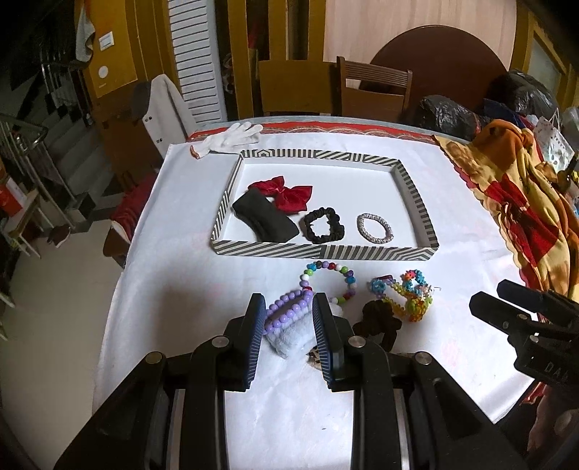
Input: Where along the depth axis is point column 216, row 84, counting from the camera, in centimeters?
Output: 83.9 cm
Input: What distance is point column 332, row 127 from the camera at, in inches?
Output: 21.7 in
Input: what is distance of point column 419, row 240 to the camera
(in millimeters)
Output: 320 mm
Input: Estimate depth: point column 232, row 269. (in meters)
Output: 0.296 m
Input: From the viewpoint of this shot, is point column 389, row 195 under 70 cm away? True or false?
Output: true
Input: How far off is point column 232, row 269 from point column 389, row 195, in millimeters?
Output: 307 mm
